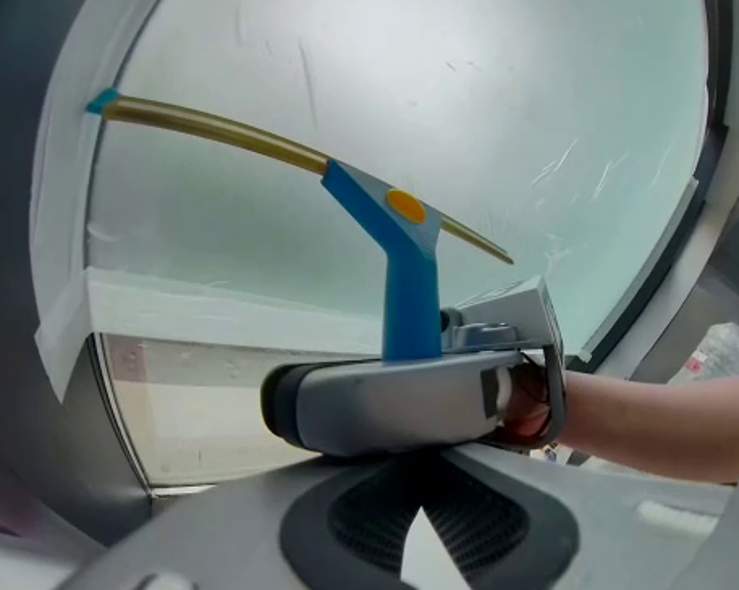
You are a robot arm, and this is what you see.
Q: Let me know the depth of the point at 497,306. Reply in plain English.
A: The camera sees the point at 497,306 at a depth of 14.7 centimetres.
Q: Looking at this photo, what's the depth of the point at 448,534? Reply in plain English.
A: The camera is separated from the point at 448,534 by 7.0 centimetres.
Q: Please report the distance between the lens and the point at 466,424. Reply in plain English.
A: The camera's distance to the point at 466,424 comes out to 7.2 centimetres.
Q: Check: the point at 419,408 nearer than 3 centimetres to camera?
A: no
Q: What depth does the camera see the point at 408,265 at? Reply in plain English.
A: The point at 408,265 has a depth from the camera of 10.0 centimetres.
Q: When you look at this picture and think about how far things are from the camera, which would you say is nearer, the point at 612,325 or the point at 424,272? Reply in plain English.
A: From the camera's viewpoint, the closer of the point at 612,325 and the point at 424,272 is the point at 424,272.
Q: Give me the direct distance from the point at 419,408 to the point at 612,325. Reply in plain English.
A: The point at 419,408 and the point at 612,325 sit about 141.8 centimetres from each other.
